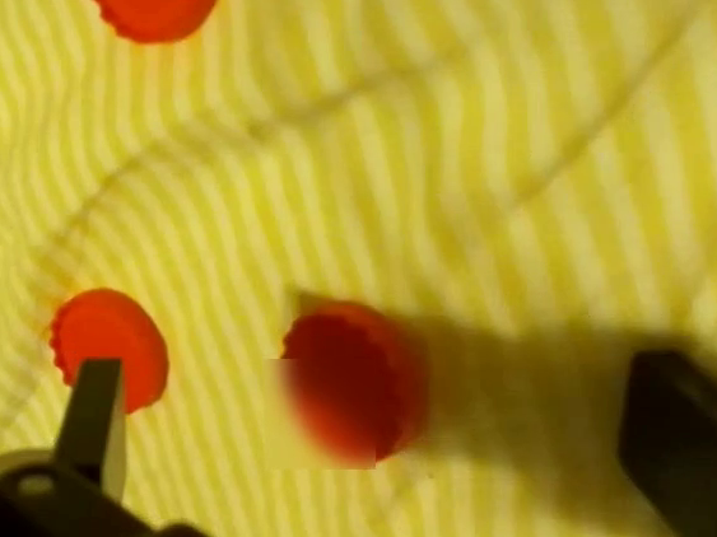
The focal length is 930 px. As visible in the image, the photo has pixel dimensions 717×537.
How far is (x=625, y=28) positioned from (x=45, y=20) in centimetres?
12.4

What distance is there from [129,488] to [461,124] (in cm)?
13.4

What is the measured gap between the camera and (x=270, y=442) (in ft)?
0.663

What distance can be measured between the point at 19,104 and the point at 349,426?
0.351ft

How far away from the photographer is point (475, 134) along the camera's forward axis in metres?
0.156

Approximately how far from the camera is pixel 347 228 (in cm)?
17.4

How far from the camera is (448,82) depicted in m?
0.156

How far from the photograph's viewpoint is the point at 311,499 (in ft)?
0.658

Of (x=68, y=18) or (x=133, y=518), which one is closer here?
(x=133, y=518)

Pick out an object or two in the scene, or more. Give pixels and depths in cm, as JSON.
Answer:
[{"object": "orange-red round plastic disc", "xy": [357, 382], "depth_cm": 18.4}]

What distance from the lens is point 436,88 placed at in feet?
0.515

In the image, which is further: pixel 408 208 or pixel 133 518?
pixel 408 208

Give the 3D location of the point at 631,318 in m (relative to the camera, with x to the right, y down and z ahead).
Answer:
(0.041, 0.008, 0.152)

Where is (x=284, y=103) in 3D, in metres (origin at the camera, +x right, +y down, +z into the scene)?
(-0.014, -0.031, 0.173)

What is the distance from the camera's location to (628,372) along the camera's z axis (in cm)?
15.4

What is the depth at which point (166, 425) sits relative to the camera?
0.218 meters

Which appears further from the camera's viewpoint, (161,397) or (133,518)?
(161,397)
